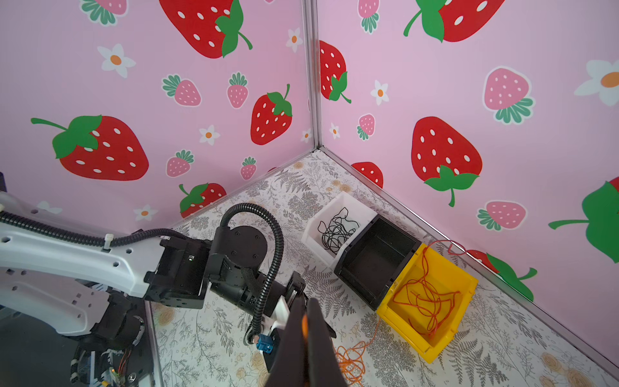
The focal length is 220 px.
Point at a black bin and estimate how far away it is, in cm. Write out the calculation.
Position in the image: (355, 278)
Opposite edges: (353, 290), (396, 226)
Span in pixels = √((396 − 353)² + (290 − 226)²) = 77 px
Actual span ≈ 18.3 cm
Distance from the camera = focal length × actual span / span in pixels = 220 × 18.3 / 77 = 52.3 cm
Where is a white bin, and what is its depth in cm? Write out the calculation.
Position in the image: (348, 201)
Opposite edges: (313, 253), (357, 199)
Span in pixels = √((357 − 313)² + (253 − 199)²) = 70 px
Actual span ≈ 18.8 cm
Distance from the camera = focal length × actual span / span in pixels = 220 × 18.8 / 70 = 59.1 cm
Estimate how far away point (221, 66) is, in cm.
61.1
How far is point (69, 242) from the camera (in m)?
0.247
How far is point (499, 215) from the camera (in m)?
0.480
